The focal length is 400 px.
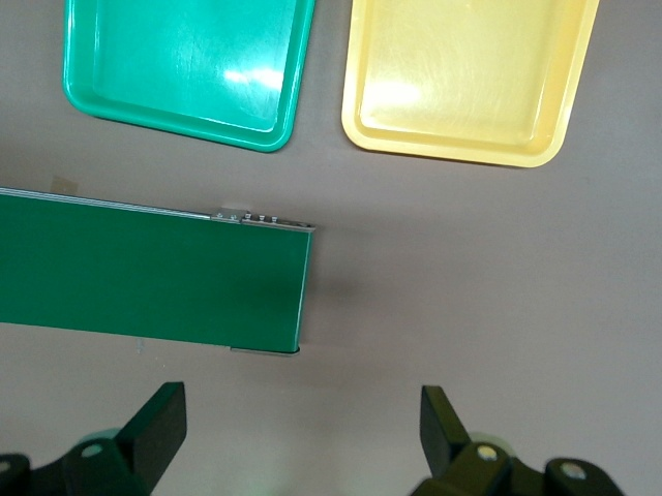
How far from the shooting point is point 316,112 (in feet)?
1.56

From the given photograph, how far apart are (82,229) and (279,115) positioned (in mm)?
252

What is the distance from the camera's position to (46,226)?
0.43 metres

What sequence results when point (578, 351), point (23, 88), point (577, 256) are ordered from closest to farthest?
point (23, 88) < point (577, 256) < point (578, 351)

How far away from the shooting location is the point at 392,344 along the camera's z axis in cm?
56.0

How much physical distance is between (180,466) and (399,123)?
0.58m

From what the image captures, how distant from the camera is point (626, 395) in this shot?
23.58 inches

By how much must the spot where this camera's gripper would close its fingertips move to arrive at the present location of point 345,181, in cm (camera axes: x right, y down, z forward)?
(2.6, -14.5, 33.4)

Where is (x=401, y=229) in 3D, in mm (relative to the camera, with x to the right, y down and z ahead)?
(88, -25, 517)

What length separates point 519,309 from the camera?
554 mm

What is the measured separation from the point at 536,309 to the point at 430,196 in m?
0.22

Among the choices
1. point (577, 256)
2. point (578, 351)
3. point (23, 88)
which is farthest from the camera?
point (578, 351)

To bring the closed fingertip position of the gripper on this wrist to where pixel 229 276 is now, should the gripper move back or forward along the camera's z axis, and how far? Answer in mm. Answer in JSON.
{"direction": "forward", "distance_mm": 288}

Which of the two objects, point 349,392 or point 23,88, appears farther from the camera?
point 349,392

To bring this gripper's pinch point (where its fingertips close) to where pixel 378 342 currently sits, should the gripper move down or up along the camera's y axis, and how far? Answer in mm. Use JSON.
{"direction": "down", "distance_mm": 70}

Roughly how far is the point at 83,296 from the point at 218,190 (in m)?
0.19

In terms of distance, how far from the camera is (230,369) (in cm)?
56.0

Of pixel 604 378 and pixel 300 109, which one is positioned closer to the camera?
pixel 300 109

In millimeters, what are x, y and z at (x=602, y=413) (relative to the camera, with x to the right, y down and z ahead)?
(411, 252, 607)

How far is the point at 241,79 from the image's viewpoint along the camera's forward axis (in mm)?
461

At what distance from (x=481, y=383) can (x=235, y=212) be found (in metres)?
0.42

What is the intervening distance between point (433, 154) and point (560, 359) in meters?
0.36

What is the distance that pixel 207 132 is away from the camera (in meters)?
0.45

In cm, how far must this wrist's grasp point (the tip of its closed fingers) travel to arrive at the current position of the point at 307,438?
48.7

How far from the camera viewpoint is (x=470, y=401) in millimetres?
590

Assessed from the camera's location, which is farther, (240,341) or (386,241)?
(386,241)

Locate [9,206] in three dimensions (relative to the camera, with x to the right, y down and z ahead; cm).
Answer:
(-34.3, -4.6, 42.0)
